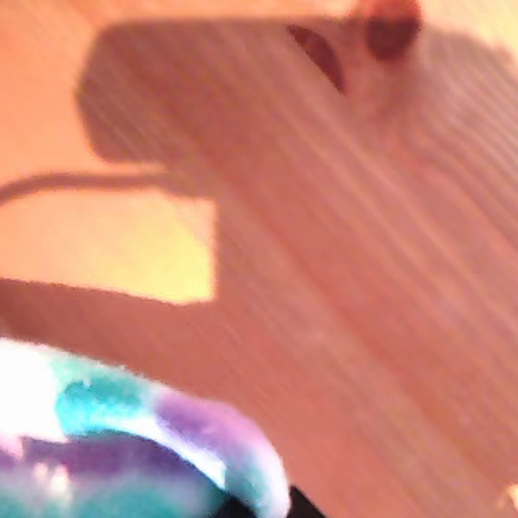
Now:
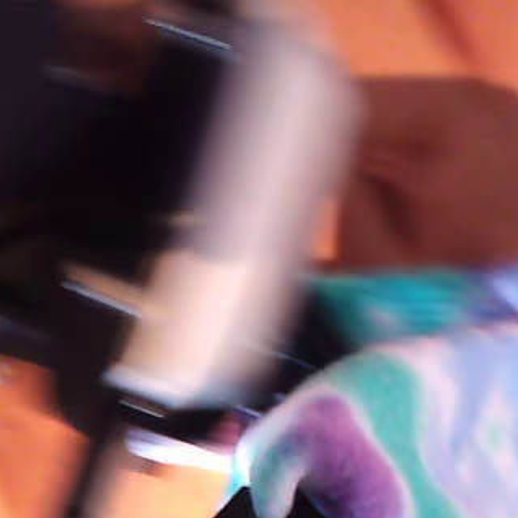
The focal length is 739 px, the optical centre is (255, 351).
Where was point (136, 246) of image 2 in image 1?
moved
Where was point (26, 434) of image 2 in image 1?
out of view
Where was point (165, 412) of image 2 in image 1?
out of view
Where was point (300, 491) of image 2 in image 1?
moved
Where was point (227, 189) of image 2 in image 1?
out of view
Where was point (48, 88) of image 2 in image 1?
moved
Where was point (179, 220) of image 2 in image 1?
out of view
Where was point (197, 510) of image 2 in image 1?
out of view
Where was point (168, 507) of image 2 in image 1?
out of view
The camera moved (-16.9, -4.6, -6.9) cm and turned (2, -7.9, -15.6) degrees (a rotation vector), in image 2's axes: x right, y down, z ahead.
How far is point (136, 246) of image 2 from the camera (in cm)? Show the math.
Same point in image 1: it moved, so can't triangulate
Estimated depth ≈ 12.7 cm
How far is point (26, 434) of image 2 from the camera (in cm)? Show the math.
Same point in image 1: out of view, so can't triangulate
Estimated depth ≈ 30.4 cm
